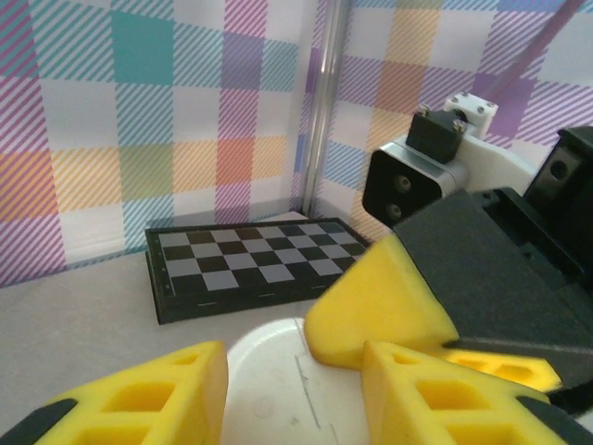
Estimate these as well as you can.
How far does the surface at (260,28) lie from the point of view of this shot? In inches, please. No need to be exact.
roughly 25 inches
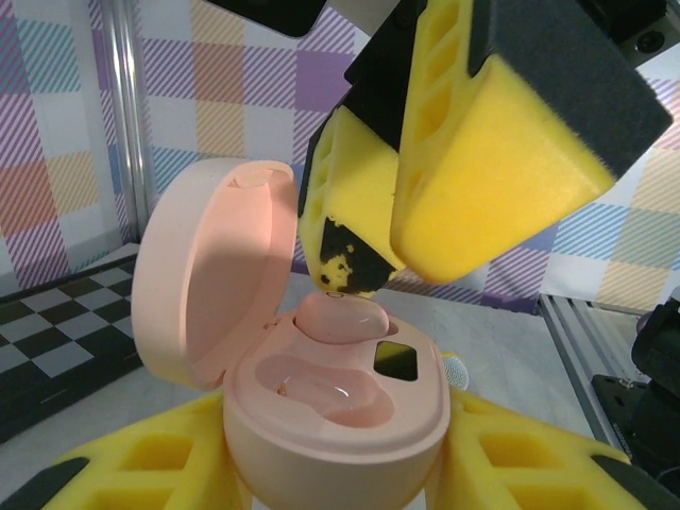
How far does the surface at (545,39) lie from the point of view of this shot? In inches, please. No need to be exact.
roughly 3 inches
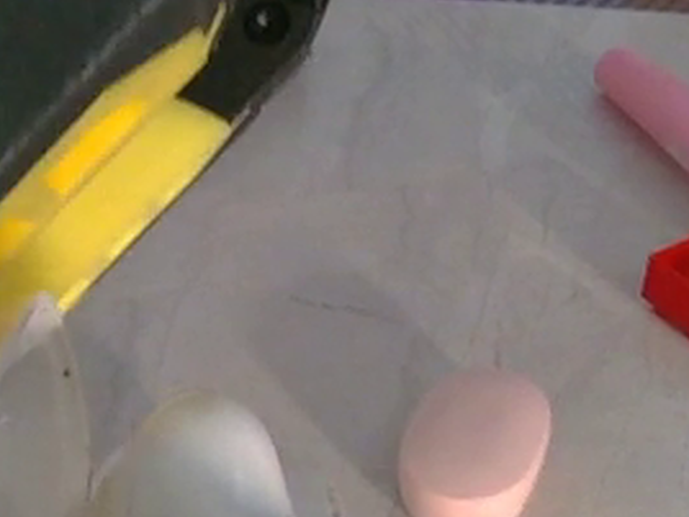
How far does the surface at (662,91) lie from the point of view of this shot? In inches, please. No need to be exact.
roughly 19 inches
